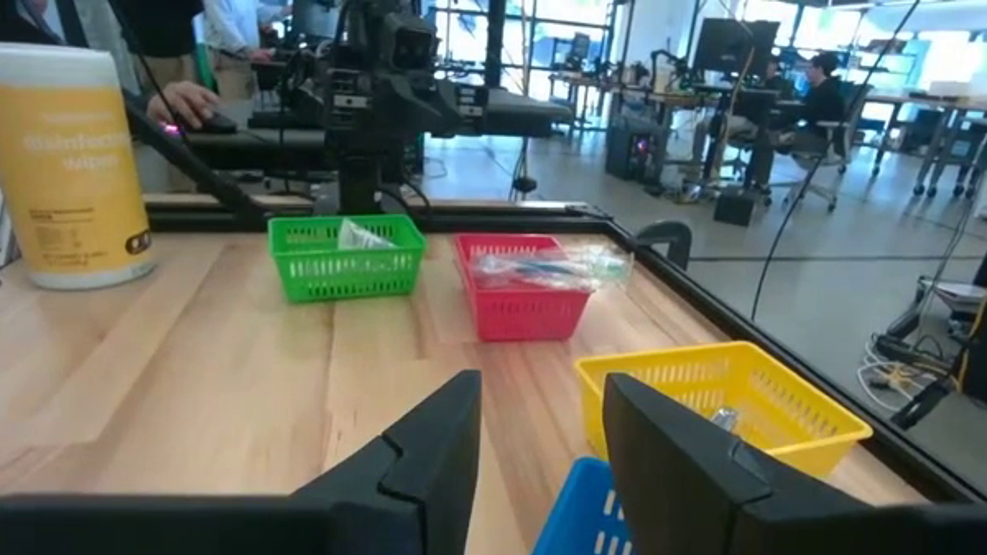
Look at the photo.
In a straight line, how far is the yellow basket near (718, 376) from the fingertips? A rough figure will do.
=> 33 cm
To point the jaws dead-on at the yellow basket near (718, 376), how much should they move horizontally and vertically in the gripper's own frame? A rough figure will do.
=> right 15 cm and down 14 cm
